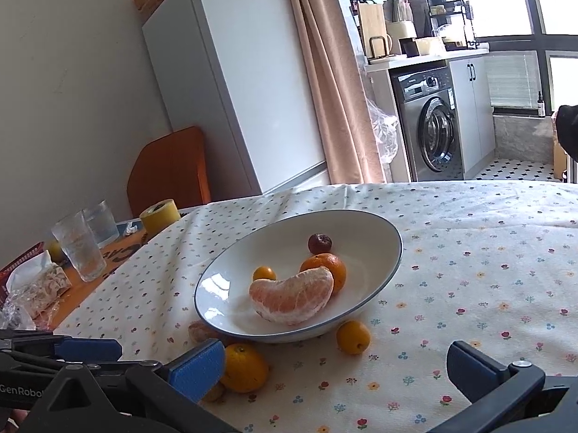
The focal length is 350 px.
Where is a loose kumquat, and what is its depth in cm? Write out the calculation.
Position in the image: (352, 337)
Edges: (340, 325), (365, 350)
Apparent size = √((365 - 340)² + (350 - 325)²) = 35 px
Physical size ≈ 2.6 cm
Depth = focal length · physical size / apparent size = 350 · 2.6 / 35 = 26.0 cm
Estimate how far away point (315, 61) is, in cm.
113.7
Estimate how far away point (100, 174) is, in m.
1.16
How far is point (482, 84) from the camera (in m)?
2.15
